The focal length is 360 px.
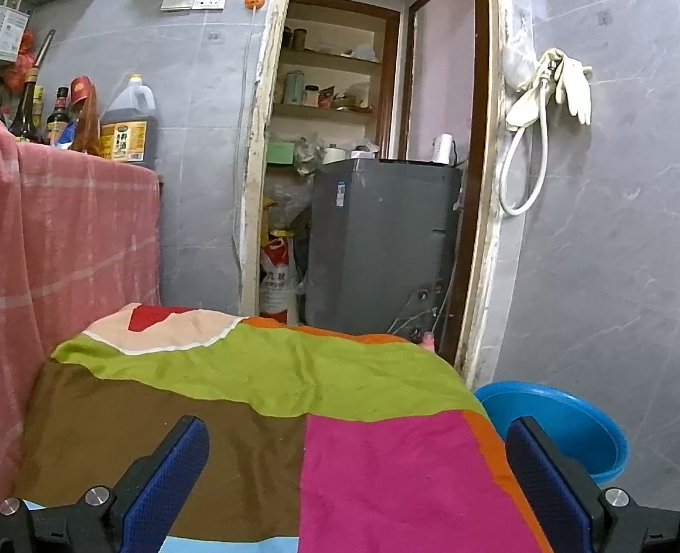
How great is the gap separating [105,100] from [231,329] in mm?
707

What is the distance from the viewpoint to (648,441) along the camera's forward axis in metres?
0.541

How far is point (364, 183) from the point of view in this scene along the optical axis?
1.296m

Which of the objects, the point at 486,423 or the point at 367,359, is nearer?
the point at 486,423

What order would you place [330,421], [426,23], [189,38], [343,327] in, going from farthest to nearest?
[426,23] > [343,327] > [189,38] > [330,421]

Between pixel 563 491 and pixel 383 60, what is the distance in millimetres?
2464

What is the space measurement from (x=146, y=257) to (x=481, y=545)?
2.291 feet

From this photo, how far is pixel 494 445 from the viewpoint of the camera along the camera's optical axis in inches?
12.04

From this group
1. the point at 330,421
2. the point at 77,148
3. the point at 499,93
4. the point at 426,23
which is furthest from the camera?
the point at 426,23

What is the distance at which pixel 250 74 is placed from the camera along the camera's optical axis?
0.785 metres

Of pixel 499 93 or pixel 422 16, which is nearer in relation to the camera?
pixel 499 93

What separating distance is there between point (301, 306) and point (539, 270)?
1.246 metres

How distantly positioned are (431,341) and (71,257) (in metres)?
1.216

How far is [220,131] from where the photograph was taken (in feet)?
2.616

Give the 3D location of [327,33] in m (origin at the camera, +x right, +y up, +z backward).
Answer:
(-0.100, 1.636, -2.013)

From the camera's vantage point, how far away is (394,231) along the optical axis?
1377 millimetres

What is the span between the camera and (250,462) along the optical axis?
0.239 metres

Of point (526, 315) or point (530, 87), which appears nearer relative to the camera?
point (530, 87)

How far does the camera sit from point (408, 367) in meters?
0.476

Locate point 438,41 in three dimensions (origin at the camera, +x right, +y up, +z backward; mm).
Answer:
(511, 1301, -1613)

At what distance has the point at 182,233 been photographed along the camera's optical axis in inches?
32.29

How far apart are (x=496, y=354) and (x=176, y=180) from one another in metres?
1.132

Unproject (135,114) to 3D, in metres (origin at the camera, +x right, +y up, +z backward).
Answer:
(-0.461, 0.379, -0.662)
